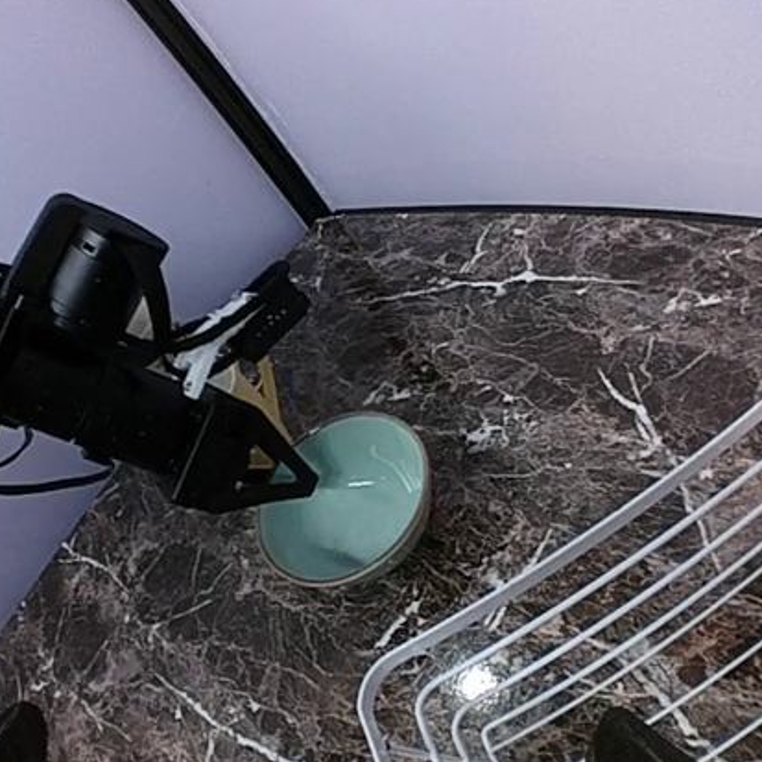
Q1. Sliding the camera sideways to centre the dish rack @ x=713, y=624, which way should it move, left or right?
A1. Right.

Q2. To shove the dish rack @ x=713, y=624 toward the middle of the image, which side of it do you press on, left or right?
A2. Right.

